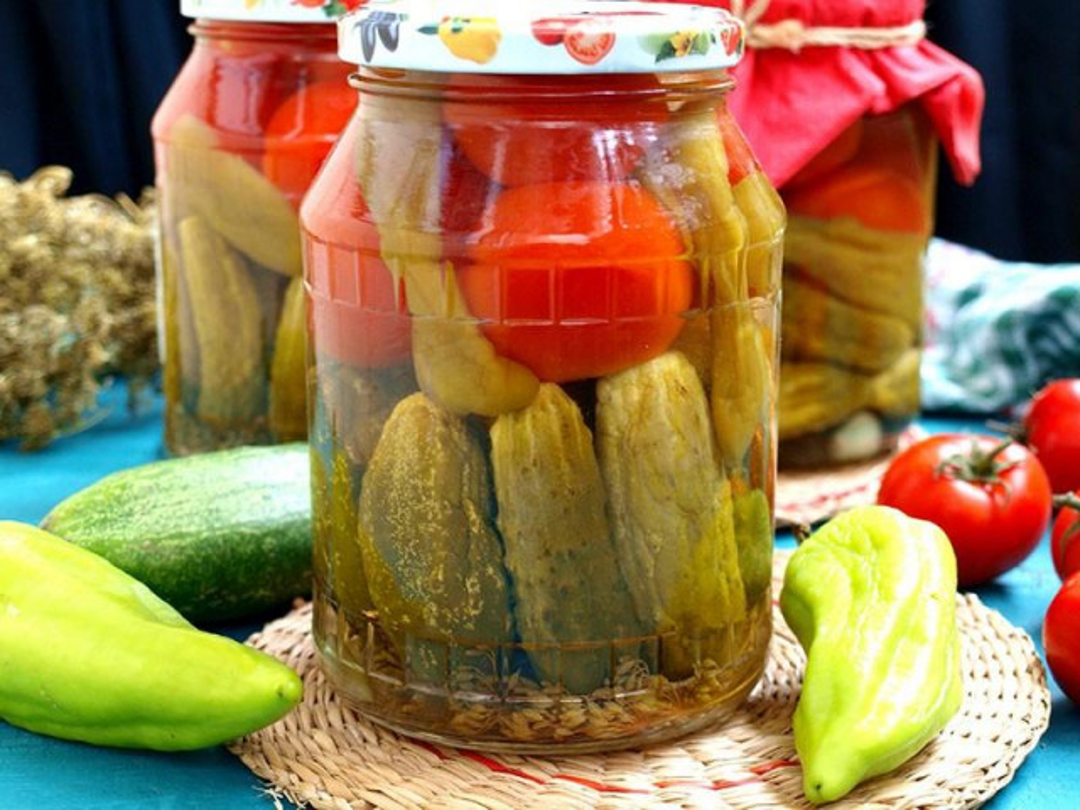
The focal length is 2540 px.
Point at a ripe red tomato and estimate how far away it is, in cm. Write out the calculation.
Position in the image: (577, 277)
Endpoints: (459, 270), (692, 286)
Size in pixels = √((692 - 459)² + (286 - 270)²) = 234 px
Physical size ≈ 4.5 cm
Depth = focal length · physical size / size in pixels = 2540 · 4.5 / 234 = 48.8 cm
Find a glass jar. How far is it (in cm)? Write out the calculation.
Position in the image: (854, 291)
Endpoints: (831, 463), (881, 115)
Size in pixels = √((881 - 831)² + (463 - 115)²) = 352 px
Physical size ≈ 9.3 cm
Depth = focal length · physical size / size in pixels = 2540 · 9.3 / 352 = 67.1 cm
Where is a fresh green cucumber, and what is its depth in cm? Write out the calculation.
Position in the image: (205, 529)
Endpoints: (43, 522), (309, 532)
Size in pixels = √((309 - 43)² + (532 - 522)²) = 266 px
Physical size ≈ 6.2 cm
Depth = focal length · physical size / size in pixels = 2540 · 6.2 / 266 = 59.2 cm
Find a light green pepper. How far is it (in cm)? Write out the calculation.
Position in the image: (871, 645)
Endpoints: (844, 793), (885, 507)
Size in pixels = √((885 - 844)² + (793 - 507)²) = 289 px
Physical size ≈ 5.8 cm
Depth = focal length · physical size / size in pixels = 2540 · 5.8 / 289 = 51.0 cm
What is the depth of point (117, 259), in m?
0.743
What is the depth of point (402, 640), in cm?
51.8
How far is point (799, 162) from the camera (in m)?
0.630
